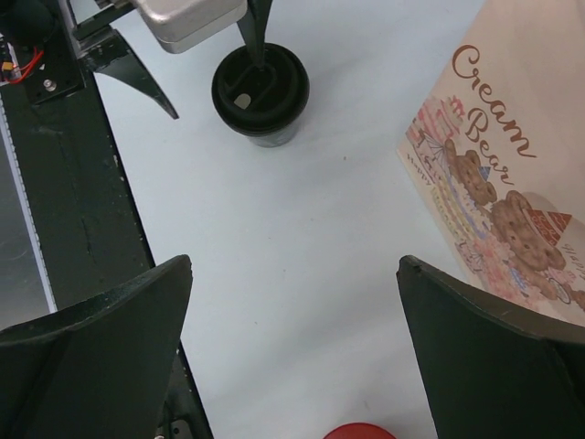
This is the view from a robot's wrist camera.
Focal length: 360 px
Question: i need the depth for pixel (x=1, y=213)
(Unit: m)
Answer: 0.426 meters

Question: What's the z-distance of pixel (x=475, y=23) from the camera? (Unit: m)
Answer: 0.203 meters

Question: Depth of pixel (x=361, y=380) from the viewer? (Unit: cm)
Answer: 37.1 centimeters

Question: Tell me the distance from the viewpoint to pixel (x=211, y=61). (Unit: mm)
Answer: 440 millimeters

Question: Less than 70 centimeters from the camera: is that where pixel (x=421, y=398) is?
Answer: Yep

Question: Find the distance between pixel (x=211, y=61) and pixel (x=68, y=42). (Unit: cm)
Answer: 19.1 centimeters

